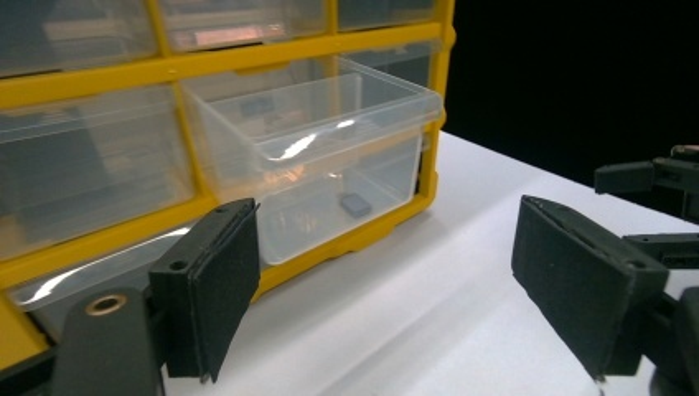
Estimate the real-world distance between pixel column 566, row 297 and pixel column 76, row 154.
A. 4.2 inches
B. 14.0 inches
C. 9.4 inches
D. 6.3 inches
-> C
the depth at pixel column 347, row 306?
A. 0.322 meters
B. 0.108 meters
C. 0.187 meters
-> A
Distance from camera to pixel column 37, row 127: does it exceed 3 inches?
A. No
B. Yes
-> B
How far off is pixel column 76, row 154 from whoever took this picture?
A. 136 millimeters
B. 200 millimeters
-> B
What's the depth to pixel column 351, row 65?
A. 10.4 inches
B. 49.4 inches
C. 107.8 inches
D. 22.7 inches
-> A
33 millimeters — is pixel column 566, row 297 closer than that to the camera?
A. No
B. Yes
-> A
